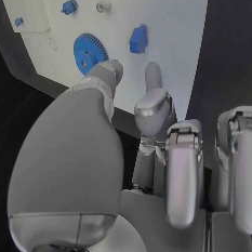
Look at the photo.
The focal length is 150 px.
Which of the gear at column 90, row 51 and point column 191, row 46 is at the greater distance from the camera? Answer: The gear at column 90, row 51.
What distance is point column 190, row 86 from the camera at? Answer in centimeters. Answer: 16.8 cm.
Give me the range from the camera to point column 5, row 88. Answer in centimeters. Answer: 92.2 cm.
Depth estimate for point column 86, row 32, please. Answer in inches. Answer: 7.5 in.
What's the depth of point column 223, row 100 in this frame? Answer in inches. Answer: 6.2 in.
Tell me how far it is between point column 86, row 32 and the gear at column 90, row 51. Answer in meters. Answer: 0.026 m.
